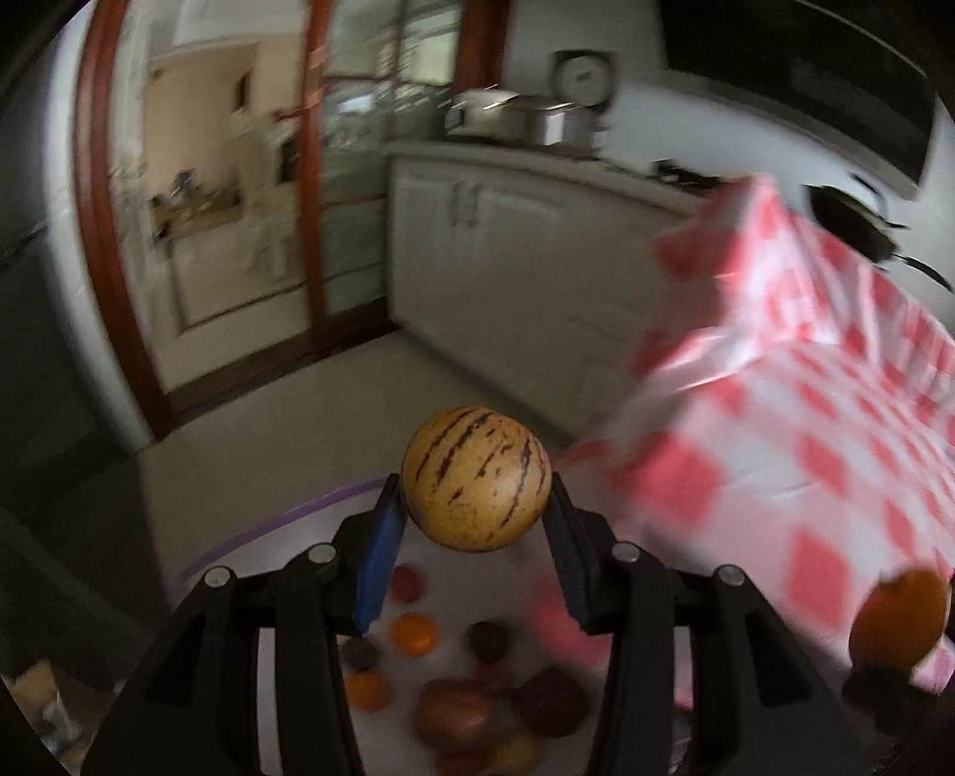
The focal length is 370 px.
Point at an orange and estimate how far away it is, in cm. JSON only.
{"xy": [416, 634], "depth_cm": 25.2}
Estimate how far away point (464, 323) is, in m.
1.153
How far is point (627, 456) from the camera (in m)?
0.169
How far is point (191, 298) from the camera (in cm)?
172.8
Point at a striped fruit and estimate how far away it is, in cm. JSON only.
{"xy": [476, 475], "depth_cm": 9.1}
